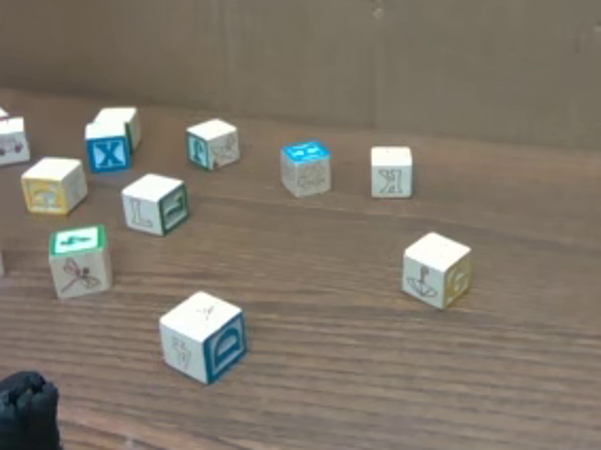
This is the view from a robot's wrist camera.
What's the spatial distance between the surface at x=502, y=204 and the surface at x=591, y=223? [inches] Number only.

3

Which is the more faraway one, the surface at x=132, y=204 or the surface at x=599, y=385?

surface at x=132, y=204

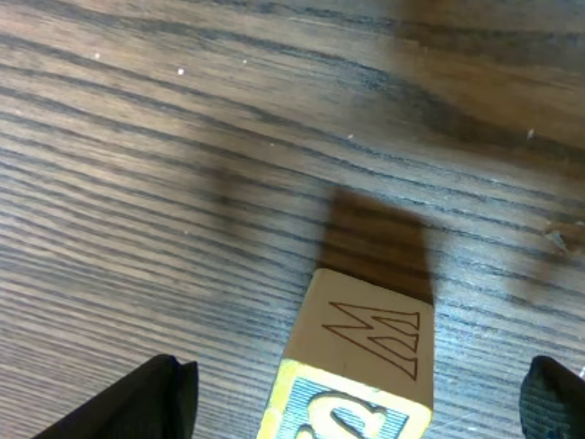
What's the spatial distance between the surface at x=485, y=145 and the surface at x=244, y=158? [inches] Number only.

2

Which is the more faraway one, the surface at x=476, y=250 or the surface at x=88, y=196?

surface at x=88, y=196

